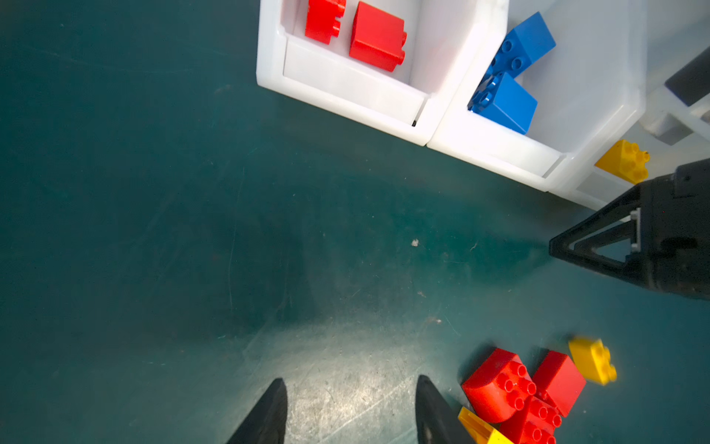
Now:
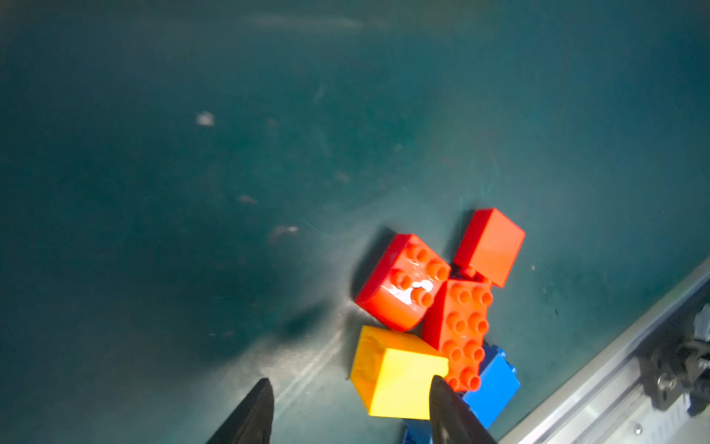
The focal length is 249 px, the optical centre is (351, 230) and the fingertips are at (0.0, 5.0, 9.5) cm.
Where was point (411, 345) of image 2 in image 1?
[502, 434]
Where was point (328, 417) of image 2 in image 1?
out of view
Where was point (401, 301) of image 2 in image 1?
[501, 398]
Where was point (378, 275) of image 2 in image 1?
[487, 374]
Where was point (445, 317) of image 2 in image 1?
[525, 424]
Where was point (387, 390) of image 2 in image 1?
out of view
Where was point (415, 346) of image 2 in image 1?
[505, 436]
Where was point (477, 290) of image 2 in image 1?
[551, 412]
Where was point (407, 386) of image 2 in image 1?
out of view
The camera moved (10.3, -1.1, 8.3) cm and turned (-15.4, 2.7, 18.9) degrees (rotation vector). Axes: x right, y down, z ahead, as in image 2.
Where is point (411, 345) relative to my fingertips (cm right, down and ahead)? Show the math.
In image 1: (502, 434)
Lens distortion: small
With the camera's turn undone = (502, 434) rotated by (15.4, -2.7, -18.9) degrees = (507, 292)
Shift in x = 507 − 411 = 96 px
Pixels from centre = 507 − 351 = 156 px
Depth = (focal length × move right − pixels from centre × move ahead) ÷ shift = (249 × 10.3 − 156 × 8.3) ÷ 96 = (2564.7 − 1294.8) ÷ 96 = 1269.9 ÷ 96 = 13.2 cm
Right of the camera ≈ 3.1 cm
Down from the camera ≈ 5.7 cm
Offset = (right, down, depth) − fingertips = (3.1, 5.7, 13.2) − (0.0, 5.0, 9.5) = (3.1, 0.7, 3.7) cm
Would closing now pinch that exact spot? no
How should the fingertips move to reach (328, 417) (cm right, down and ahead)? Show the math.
In image 1: out of view, so can't triangulate
Depth by eye ≈ 14.5 cm
Right of the camera ≈ -1.4 cm
Down from the camera ≈ 10.2 cm
Offset = (right, down, depth) − fingertips = (-1.4, 10.2, 14.5) − (0.0, 5.0, 9.5) = (-1.4, 5.2, 5.0) cm
Would closing now pinch that exact spot? no
